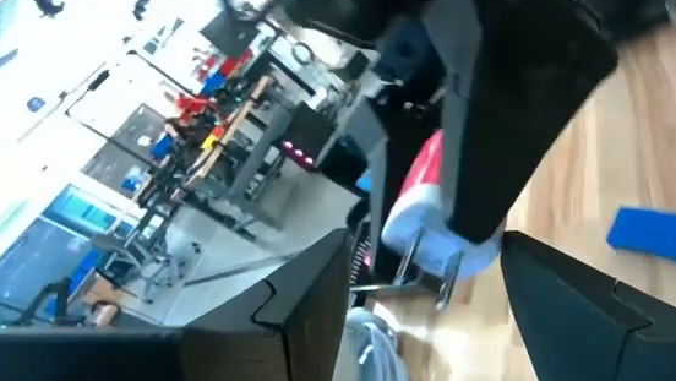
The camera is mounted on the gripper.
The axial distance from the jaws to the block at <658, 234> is 17.7 centimeters.
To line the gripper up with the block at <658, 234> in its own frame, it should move 19.4 centimeters right and 8.4 centimeters down.
